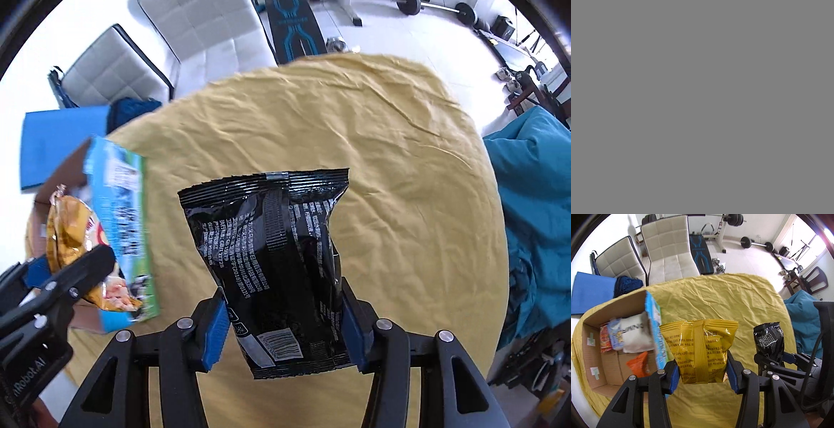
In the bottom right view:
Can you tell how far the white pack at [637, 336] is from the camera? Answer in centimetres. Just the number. 22
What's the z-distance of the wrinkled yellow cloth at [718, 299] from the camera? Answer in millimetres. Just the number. 328
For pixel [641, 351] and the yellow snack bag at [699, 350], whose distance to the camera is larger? pixel [641, 351]
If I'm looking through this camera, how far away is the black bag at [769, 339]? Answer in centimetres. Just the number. 14
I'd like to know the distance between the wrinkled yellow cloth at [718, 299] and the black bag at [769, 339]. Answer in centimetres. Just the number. 22
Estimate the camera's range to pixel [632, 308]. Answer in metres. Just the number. 0.24
